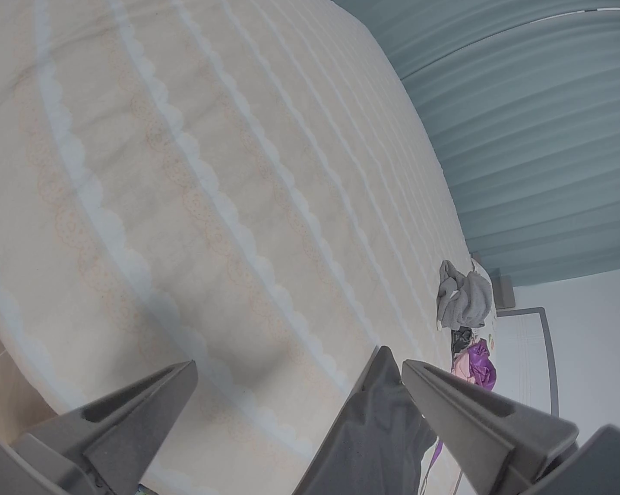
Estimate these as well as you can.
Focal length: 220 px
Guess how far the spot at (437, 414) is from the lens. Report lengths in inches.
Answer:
2.4
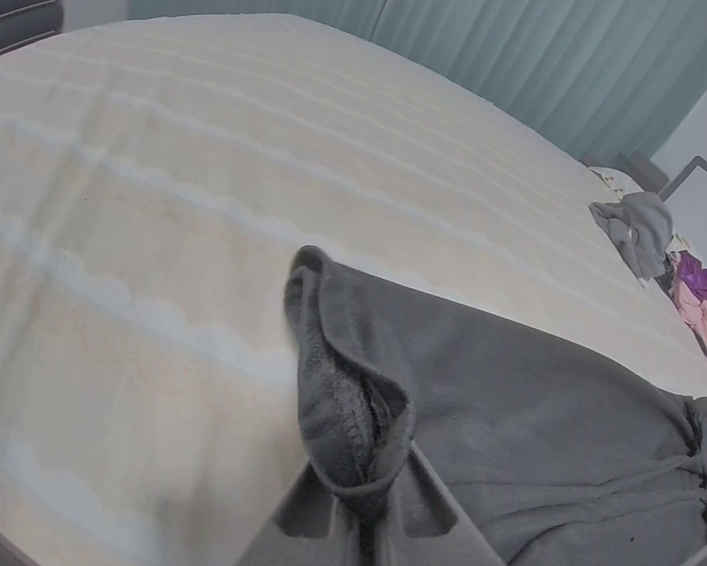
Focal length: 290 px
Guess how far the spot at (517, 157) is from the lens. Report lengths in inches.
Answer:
19.4
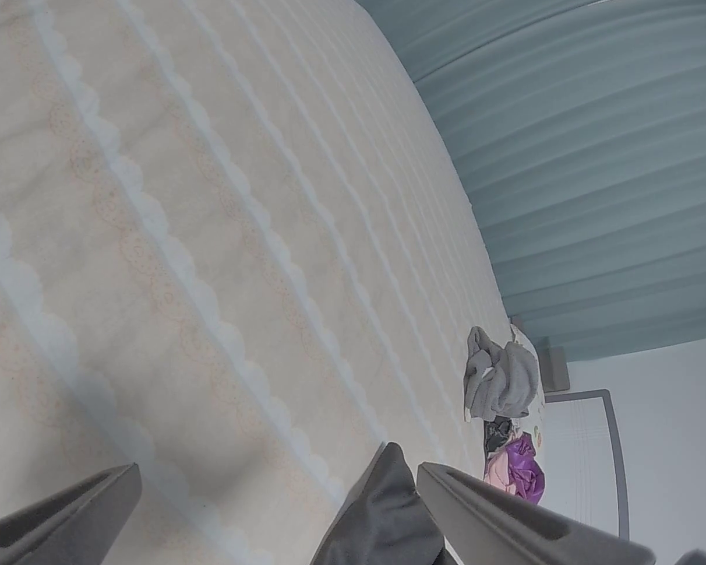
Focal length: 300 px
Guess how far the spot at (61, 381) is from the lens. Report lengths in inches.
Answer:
3.2
